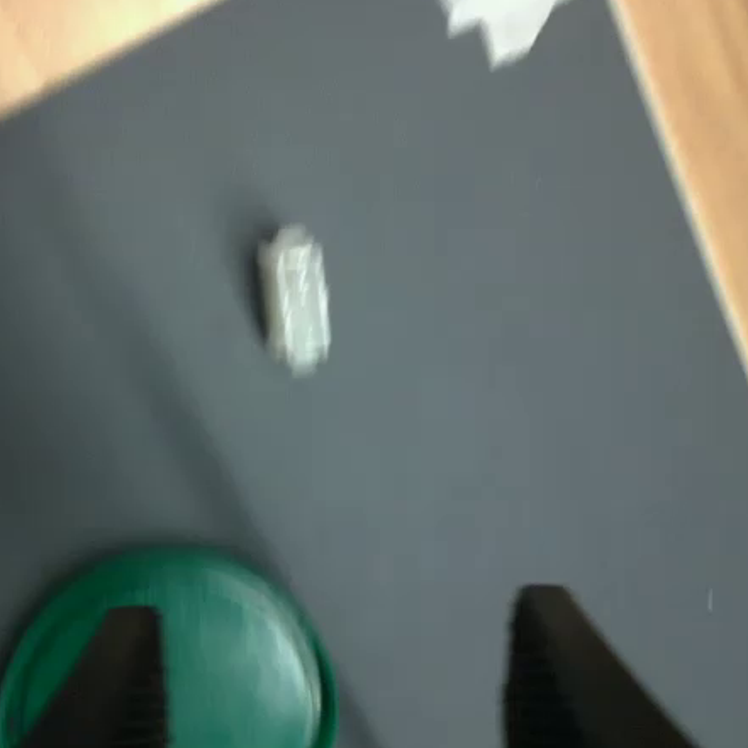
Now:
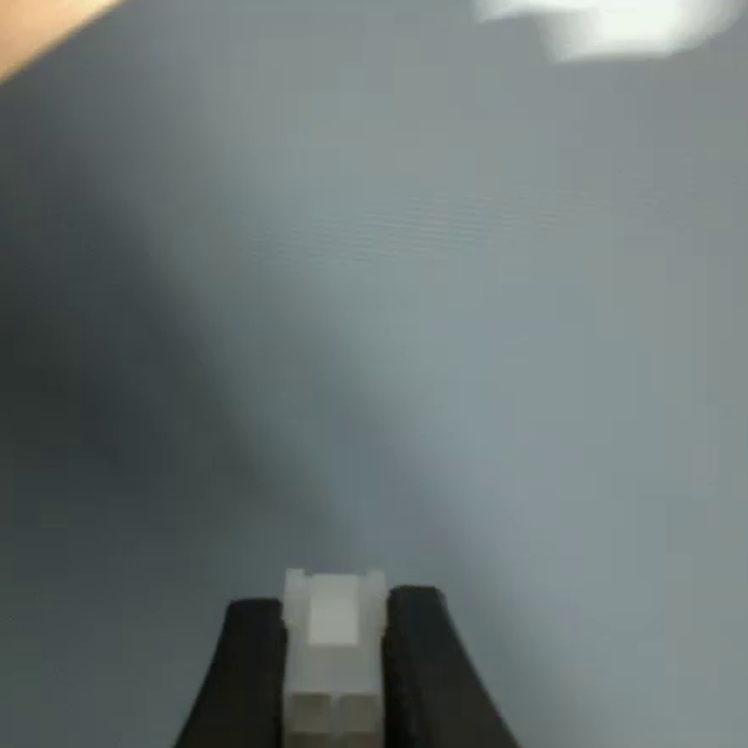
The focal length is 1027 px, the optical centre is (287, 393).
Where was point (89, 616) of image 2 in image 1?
[157, 388]
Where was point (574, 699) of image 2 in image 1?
[443, 479]
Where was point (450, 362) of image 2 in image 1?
[390, 253]
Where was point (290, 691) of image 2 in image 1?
moved
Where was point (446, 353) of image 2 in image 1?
[388, 248]
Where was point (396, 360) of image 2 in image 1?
[358, 248]
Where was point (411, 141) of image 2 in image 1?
[380, 117]
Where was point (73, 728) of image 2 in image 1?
[137, 461]
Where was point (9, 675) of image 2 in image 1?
[103, 421]
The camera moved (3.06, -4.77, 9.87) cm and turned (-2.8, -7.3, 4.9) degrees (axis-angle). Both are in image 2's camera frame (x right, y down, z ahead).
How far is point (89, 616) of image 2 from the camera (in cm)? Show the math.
Same point in image 1: (157, 388)
Lens distortion: small
With the camera's turn undone = (157, 388) rotated by (2.8, 7.3, -4.9) degrees = (286, 343)
Disparity in y = 343 - 616 = -273 px
Pixels from centre = 343 - 393 = -50 px
Depth = (focal length * move down - pixels from centre * move ahead) / disparity = (1027 * (-4.77) - (-50) * 9.87) / (-273) = (-4898.79 - (-493.5)) / (-273) = -4405.29 / (-273) = 16.1 cm
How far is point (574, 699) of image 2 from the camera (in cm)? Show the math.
Same point in image 1: (443, 479)
Lens distortion: small
With the camera's turn undone = (443, 479) rotated by (2.8, 7.3, -4.9) degrees = (584, 411)
Disparity in y = 411 - 699 = -288 px
Pixels from centre = 411 - 393 = 18 px
Depth = (focal length * move down - pixels from centre * move ahead) / disparity = (1027 * (-4.77) - 18 * 9.87) / (-288) = (-4898.79 - 177.66) / (-288) = -5076.45 / (-288) = 17.6 cm
